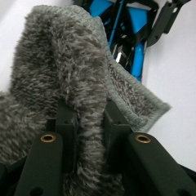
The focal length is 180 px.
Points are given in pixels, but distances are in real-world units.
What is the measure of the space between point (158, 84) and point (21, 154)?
0.443ft

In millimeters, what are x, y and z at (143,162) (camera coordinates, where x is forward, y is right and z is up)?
(59, 14, -20)

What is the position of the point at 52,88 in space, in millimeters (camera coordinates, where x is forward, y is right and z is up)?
(101, -27, 5)

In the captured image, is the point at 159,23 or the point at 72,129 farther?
the point at 159,23

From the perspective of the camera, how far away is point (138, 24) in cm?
16.2

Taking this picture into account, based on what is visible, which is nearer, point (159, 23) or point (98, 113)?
point (98, 113)

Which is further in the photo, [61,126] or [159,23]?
[159,23]

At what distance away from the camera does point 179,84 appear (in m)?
0.180

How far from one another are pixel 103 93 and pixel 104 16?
0.106 m

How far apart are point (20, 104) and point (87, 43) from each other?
55mm

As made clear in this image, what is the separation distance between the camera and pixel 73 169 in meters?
0.078

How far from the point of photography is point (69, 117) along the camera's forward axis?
76 millimetres

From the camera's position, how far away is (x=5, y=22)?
17.4cm

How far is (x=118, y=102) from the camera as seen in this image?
0.100 meters

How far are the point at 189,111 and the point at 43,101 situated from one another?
0.422ft

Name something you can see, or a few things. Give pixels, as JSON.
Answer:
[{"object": "grey cloth", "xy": [59, 73]}]

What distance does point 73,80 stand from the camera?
0.269ft

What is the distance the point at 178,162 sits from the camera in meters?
0.145
